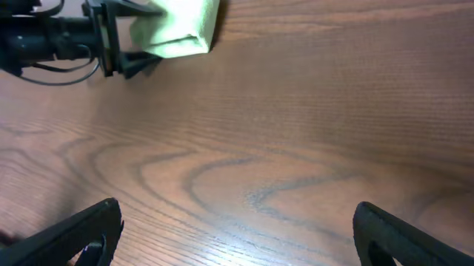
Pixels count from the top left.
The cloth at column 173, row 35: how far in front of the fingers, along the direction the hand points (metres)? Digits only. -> 0.319
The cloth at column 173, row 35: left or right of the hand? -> left
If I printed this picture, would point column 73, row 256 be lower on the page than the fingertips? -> yes
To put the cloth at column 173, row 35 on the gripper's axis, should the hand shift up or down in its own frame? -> up
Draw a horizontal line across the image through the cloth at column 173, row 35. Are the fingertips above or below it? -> below
